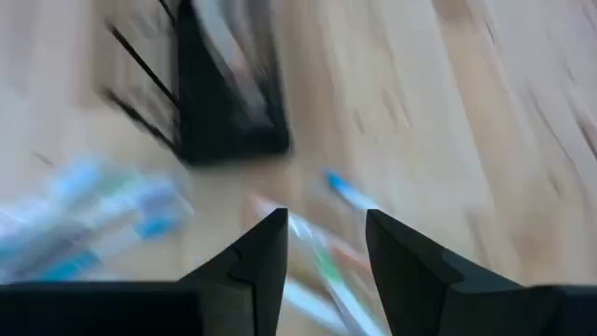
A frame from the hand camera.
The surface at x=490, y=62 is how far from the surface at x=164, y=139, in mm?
Around 263mm.
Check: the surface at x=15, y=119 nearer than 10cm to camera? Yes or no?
No.
